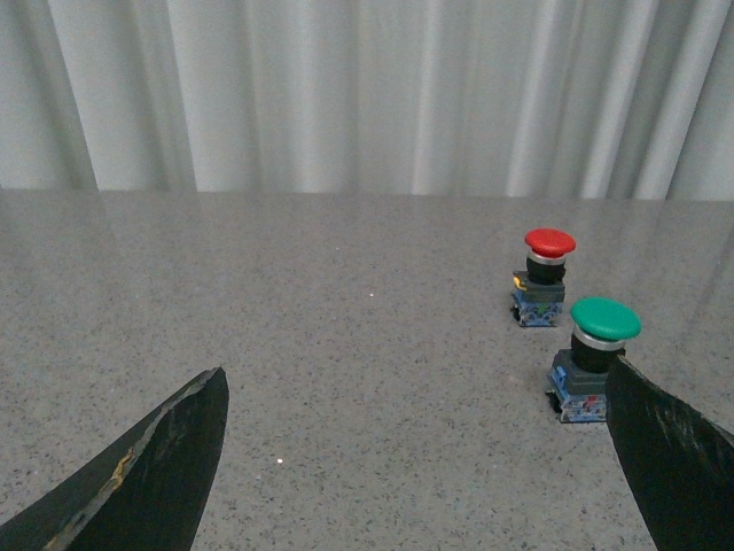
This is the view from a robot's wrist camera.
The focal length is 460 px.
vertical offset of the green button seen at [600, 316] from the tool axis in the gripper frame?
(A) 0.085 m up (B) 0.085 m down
(B) 0.085 m down
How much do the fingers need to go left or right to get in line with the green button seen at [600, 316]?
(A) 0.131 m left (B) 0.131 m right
(B) 0.131 m right
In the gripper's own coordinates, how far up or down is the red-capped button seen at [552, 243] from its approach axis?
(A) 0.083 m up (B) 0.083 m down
(B) 0.083 m down
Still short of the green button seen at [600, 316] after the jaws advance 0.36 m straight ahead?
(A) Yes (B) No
(B) No
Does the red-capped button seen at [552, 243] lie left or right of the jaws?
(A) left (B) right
(B) right
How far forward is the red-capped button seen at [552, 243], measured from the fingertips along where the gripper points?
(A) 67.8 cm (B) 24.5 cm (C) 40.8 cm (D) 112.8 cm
(B) 24.5 cm
